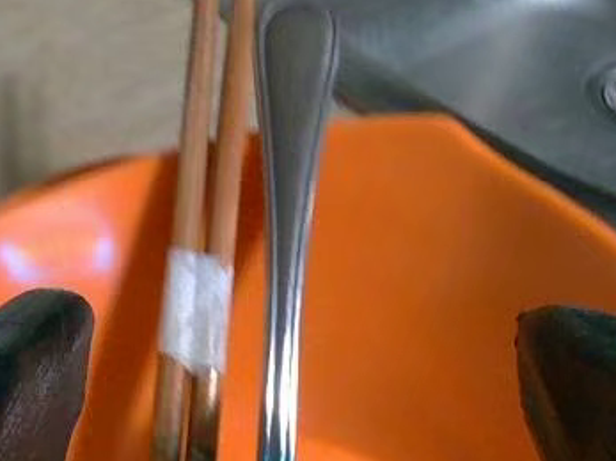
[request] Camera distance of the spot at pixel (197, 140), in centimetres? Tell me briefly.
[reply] 16.1cm from the camera.
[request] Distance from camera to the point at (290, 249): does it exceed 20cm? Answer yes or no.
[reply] No.
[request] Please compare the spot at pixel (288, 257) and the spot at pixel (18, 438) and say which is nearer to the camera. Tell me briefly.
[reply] The spot at pixel (18, 438), I think.
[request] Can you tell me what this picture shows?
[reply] A metal utensil handle and a pair of wooden sticks rest in an orange container, with dark gripper fingers at either side.
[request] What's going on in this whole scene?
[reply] A bright orange container fills much of the view, with a shiny metal utensil handle and two taped wooden sticks standing in it. Dark gripper fingertips poke in from the left and right edges. Behind the container are a grey metal surface that looks like part of a sink and a blurry beige surface.
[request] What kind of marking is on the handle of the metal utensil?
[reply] A raised border along its edges
